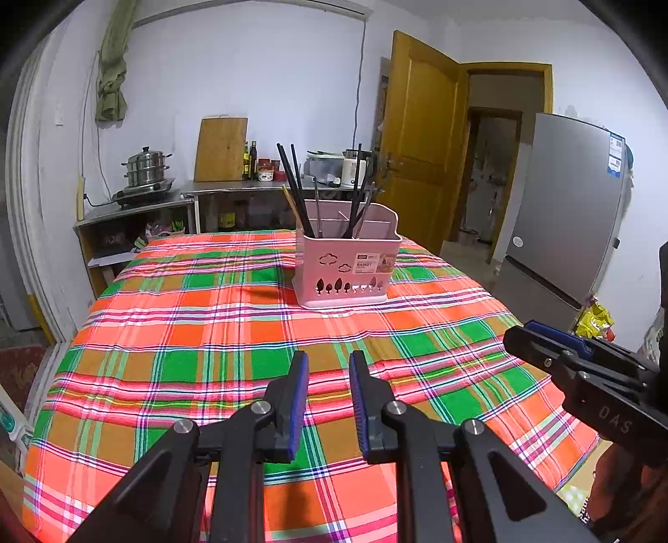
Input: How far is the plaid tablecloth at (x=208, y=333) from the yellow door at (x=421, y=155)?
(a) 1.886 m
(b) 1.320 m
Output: a
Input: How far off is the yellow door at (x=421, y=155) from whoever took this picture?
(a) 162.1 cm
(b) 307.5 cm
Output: a
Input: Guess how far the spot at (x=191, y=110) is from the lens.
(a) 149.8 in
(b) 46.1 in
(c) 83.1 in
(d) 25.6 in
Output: b
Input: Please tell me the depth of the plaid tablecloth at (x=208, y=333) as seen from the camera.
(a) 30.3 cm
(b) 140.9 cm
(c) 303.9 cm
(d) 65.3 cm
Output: a
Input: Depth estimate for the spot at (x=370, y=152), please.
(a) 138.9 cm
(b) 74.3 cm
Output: a
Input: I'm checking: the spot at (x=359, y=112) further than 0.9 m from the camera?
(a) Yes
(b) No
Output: a
